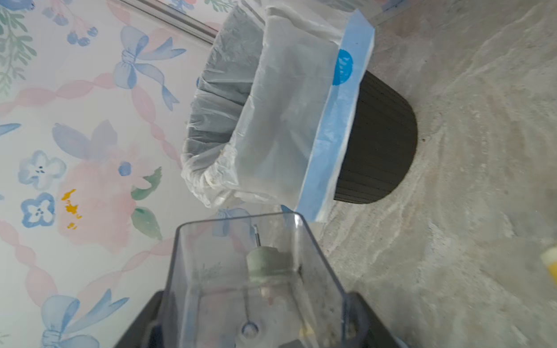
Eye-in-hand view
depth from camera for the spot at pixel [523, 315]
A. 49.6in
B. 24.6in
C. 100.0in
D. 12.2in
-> D. 12.2in
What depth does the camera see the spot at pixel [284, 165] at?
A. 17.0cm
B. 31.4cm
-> B. 31.4cm
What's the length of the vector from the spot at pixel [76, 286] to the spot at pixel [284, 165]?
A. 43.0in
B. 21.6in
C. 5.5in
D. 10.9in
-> B. 21.6in
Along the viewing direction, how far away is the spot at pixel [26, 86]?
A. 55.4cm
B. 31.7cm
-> A. 55.4cm
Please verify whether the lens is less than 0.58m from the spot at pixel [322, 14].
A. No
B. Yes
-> B. Yes
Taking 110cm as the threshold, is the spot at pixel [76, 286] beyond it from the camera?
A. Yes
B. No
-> B. No
